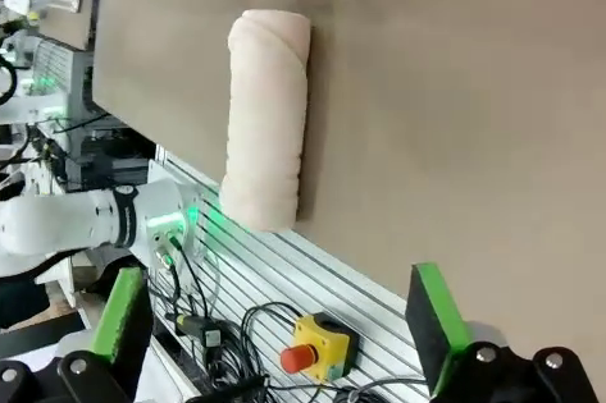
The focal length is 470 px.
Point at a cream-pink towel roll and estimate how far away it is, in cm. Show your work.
Pixel: (267, 118)
Endpoints: (259, 231), (270, 10)
Size in the image = √((270 - 259)² + (231 - 10)²) = 221 px
Actual size ≈ 21.3 cm
Distance from the camera = focal length · actual size / size in the image = 470 · 21.3 / 221 = 45.3 cm
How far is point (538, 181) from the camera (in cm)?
28.9
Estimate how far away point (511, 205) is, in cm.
30.6
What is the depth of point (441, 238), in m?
0.354
